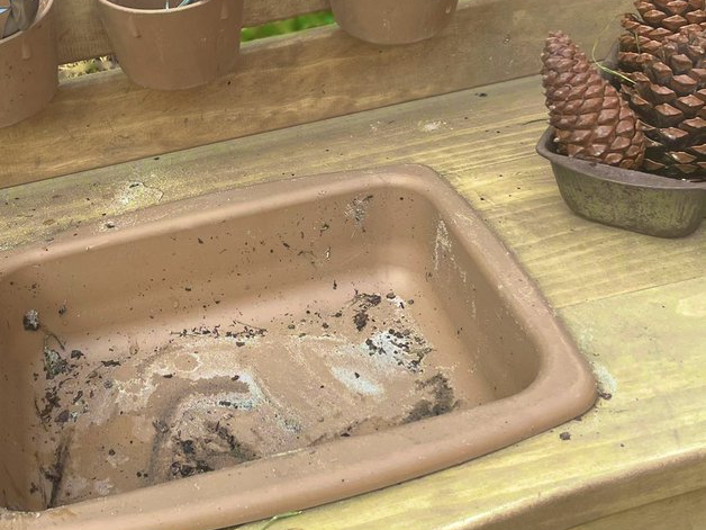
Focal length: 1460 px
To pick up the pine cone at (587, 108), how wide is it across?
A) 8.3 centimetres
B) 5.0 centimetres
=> B
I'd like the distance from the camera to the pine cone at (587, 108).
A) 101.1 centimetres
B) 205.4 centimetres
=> A
